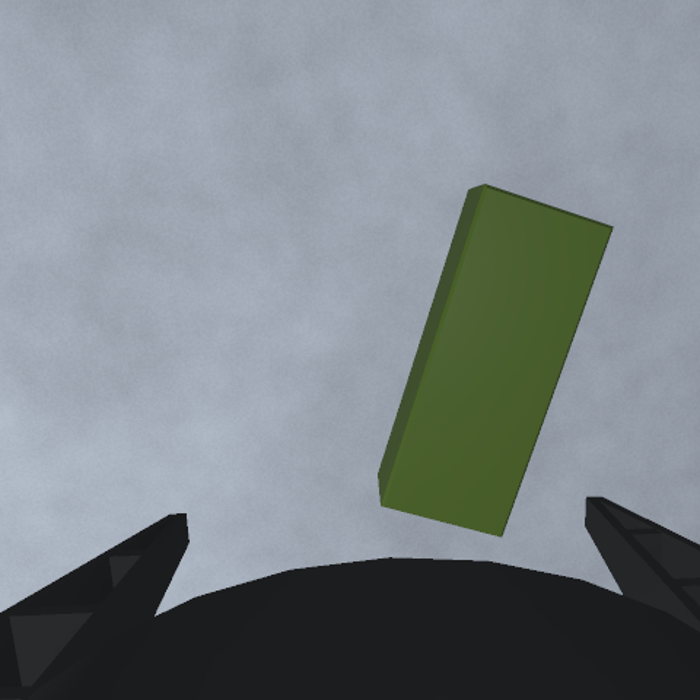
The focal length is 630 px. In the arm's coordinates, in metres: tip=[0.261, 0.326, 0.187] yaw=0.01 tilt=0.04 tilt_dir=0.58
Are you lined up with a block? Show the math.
Block: pixel (489, 359)
Spot straight below the gripper: (372, 384)
Gap right in the picture ≈ 0.035 m
Gap up in the picture ≈ 0.014 m
Picture right, in the arm's axes = (cos(yaw), sin(yaw)) = (cos(0.01), sin(0.01)) = (1.000, 0.010)
Picture up, in the arm's axes = (-sin(yaw), cos(yaw)) = (-0.010, 1.000)
Move = gap right · picture right + gap up · picture up = 0.035 · (1.000, 0.010) + 0.014 · (-0.010, 1.000) = (0.035, 0.014) m
Goal = tip + move = (0.261, 0.326) + (0.035, 0.014) = (0.296, 0.340) m
Length of the move = √(0.035² + 0.014²) = 0.038 m
Lined up (within 0.02 m)? 0.038 ≥ 0.02, so no
